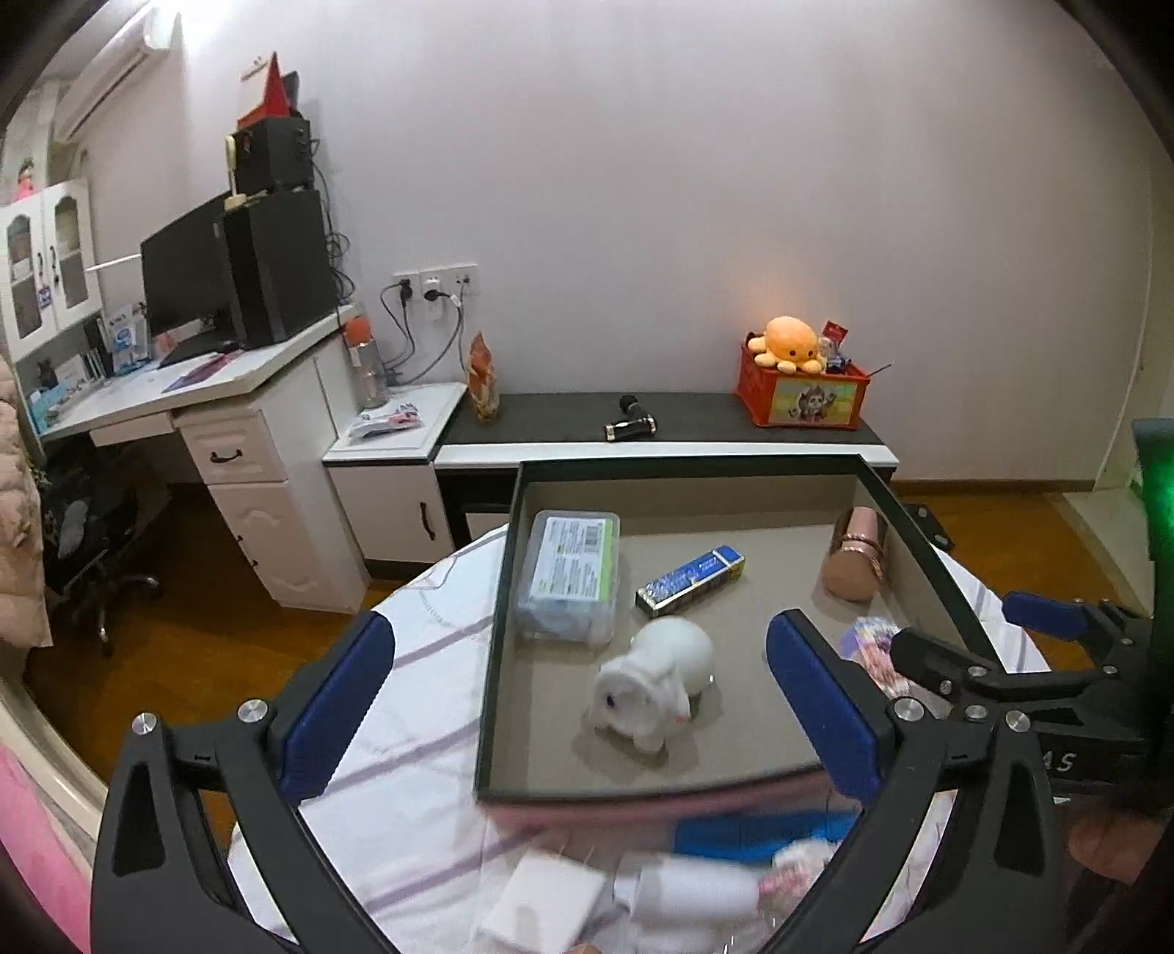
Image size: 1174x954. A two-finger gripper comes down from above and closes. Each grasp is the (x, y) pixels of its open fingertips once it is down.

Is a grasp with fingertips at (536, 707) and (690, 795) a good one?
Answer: No

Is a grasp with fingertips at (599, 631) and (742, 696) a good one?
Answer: Yes

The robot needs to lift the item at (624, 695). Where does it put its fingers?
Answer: [[604, 652], [714, 712]]

